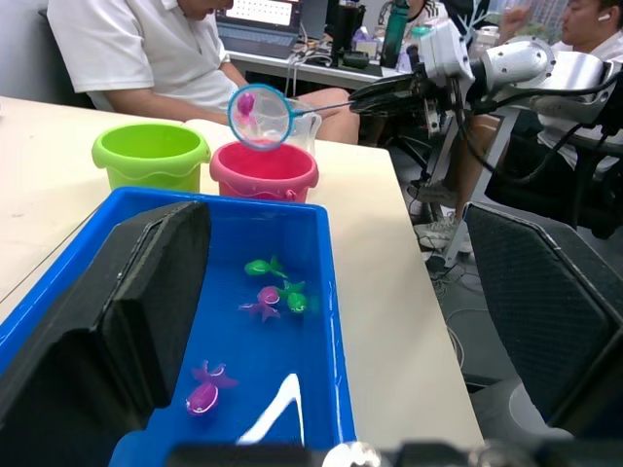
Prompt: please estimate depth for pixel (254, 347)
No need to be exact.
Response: 28 centimetres

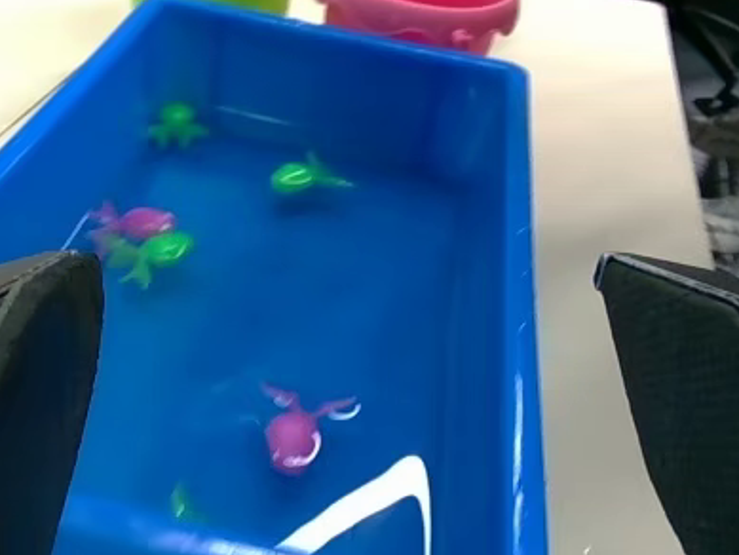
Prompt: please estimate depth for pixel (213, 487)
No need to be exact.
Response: 23 centimetres

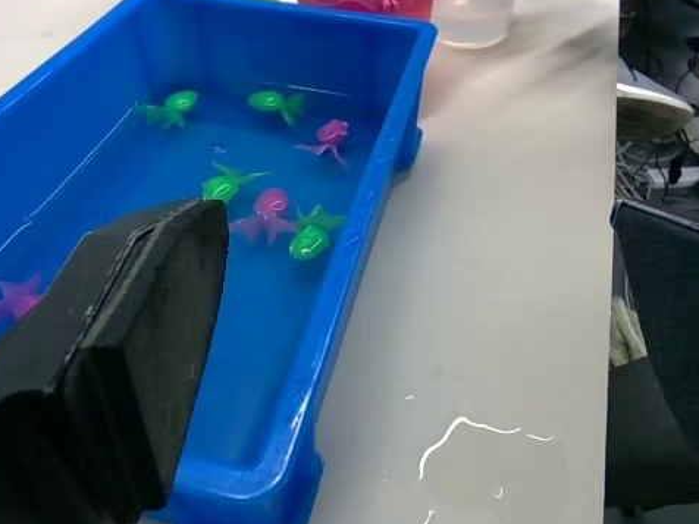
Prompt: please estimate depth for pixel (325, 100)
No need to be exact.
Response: 36 centimetres

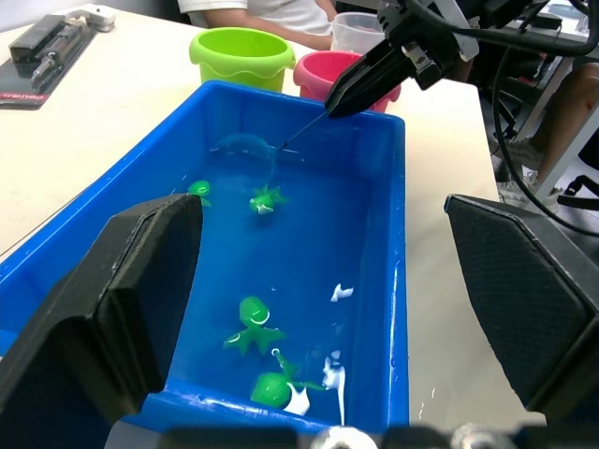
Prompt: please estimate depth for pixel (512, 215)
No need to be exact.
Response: 7 centimetres

